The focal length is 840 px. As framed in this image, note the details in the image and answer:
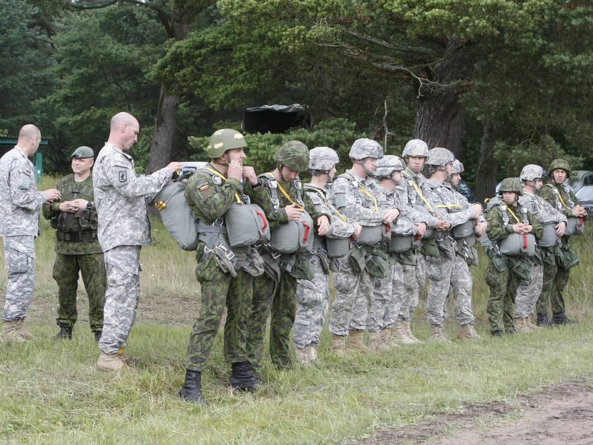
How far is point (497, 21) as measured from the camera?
13231 mm

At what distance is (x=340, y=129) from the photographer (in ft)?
56.3

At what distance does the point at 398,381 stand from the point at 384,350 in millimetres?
1774

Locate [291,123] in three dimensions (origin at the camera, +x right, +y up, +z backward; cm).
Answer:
(-12, 220, -1885)

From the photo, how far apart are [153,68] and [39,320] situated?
466 inches

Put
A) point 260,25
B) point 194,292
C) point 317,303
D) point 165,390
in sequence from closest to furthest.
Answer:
1. point 165,390
2. point 317,303
3. point 194,292
4. point 260,25

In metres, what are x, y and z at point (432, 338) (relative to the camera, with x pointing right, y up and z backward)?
(1.61, -1.38, -10.02)

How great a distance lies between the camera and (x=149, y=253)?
58.4ft

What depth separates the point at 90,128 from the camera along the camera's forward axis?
32.2m

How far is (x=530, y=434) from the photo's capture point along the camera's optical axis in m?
5.54

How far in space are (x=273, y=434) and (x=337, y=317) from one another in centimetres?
319

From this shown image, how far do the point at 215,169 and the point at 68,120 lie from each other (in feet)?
88.6

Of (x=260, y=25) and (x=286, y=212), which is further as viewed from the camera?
(x=260, y=25)

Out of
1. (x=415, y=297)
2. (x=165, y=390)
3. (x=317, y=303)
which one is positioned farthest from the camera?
(x=415, y=297)

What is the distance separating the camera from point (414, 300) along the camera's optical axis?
9.84m

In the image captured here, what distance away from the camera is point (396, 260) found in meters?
9.31

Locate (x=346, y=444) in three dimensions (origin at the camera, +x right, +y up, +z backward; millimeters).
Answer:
(317, -1398, -5308)

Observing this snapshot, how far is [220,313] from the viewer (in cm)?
633

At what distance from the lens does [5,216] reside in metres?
8.00

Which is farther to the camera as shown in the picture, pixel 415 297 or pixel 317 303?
pixel 415 297

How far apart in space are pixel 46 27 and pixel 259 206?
128 ft

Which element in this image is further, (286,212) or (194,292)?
(194,292)

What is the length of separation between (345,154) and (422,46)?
289 centimetres
